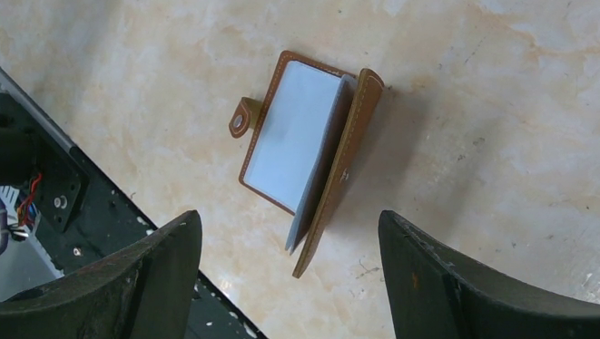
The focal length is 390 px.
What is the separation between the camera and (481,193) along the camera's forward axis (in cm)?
22.1

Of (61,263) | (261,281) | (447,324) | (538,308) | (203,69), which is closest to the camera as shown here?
(538,308)

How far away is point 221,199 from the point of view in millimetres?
313

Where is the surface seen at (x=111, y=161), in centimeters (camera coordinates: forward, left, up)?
(38.0, 18.3, 0.8)

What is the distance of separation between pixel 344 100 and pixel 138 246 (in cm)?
15.8

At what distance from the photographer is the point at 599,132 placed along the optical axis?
0.19 metres

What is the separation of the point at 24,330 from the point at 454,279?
77mm

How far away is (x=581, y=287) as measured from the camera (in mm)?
199

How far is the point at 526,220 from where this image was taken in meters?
0.21

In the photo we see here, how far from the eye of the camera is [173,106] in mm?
338

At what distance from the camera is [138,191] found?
361mm

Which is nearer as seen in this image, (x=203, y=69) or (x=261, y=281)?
(x=261, y=281)

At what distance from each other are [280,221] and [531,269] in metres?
0.16

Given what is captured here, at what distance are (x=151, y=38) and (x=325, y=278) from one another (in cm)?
26.0

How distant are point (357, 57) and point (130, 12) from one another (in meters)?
0.24

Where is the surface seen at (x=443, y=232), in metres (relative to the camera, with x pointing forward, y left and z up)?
(0.231, -0.085, -0.037)

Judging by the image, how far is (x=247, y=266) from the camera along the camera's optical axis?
30.1 centimetres

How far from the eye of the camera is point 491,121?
0.717 feet

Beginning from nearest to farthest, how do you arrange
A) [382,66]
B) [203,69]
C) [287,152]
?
[382,66], [287,152], [203,69]

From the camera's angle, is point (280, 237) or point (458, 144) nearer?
point (458, 144)

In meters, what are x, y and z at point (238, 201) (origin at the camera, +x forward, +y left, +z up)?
(0.304, 0.048, -0.025)

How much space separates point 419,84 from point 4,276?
0.51 meters

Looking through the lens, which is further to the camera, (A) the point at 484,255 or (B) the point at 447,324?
(A) the point at 484,255
